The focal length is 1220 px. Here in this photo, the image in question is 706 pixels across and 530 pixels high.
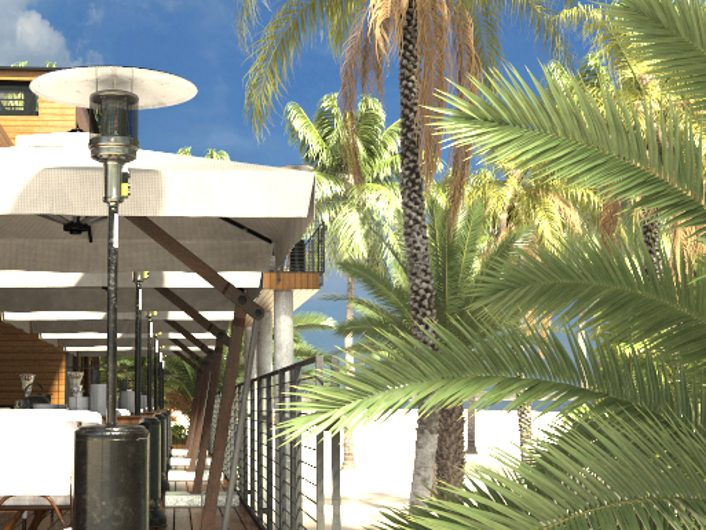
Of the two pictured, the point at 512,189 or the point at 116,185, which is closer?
the point at 116,185

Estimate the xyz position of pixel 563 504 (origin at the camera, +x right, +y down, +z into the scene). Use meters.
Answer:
(0.56, 0.64, 3.32)

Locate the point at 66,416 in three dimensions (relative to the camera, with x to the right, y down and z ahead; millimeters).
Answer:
(-1279, 676, 5379)

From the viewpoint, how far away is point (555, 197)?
1151 inches

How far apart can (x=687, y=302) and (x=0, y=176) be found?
10.1ft

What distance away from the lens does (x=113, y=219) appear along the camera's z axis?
198 inches

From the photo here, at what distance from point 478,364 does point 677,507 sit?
53.6 inches

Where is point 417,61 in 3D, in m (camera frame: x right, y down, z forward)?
(1.07, -3.41, 20.57)

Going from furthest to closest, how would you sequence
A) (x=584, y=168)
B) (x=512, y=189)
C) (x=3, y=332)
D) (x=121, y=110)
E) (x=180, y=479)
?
(x=512, y=189) > (x=3, y=332) > (x=180, y=479) > (x=121, y=110) > (x=584, y=168)

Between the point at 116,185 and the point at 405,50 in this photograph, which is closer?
the point at 116,185

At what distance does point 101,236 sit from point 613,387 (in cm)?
417

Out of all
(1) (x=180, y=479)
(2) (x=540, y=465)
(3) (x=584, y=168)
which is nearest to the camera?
(3) (x=584, y=168)

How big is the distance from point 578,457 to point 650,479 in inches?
9.1

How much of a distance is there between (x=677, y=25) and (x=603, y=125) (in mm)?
1196

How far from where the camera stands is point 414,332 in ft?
66.1

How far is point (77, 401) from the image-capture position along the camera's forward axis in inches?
253

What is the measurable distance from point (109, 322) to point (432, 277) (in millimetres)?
17203

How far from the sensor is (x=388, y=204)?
5139 centimetres

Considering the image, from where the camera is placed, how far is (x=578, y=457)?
11.3ft

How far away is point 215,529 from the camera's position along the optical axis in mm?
7890

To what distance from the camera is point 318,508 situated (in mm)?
4648

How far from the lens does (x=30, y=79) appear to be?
2257cm
